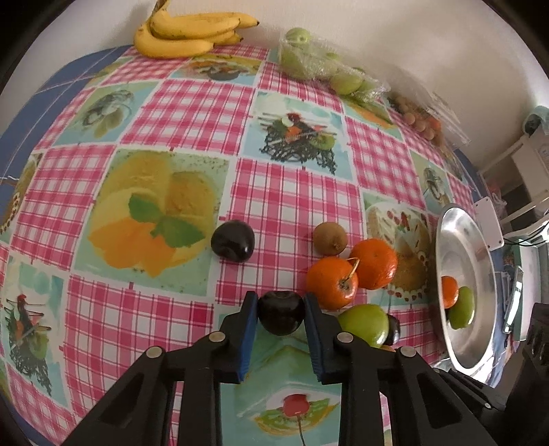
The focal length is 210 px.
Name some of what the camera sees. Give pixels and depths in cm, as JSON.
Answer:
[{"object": "dark cherry", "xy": [281, 317], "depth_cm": 11.4}]

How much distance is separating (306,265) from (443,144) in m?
0.465

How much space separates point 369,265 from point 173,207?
0.497 ft

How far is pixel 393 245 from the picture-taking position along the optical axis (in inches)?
7.64

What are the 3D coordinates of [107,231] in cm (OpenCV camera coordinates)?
(-13.1, -0.8, 12.2)

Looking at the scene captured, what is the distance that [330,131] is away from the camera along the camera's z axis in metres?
0.223

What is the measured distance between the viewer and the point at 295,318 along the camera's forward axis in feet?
0.377

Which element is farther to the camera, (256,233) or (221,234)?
(256,233)

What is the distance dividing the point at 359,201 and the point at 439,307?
0.437 feet

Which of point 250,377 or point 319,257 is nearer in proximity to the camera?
point 250,377

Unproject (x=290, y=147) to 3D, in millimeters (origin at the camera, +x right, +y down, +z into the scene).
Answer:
(12, -94, 195)

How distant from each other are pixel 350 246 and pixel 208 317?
12.8 cm

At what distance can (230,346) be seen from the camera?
0.252 ft

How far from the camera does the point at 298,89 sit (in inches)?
9.37

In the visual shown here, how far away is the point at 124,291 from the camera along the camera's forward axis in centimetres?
11.5

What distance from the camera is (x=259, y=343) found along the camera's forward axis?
130 mm

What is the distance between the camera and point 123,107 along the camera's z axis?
158mm

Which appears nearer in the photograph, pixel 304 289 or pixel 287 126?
pixel 304 289
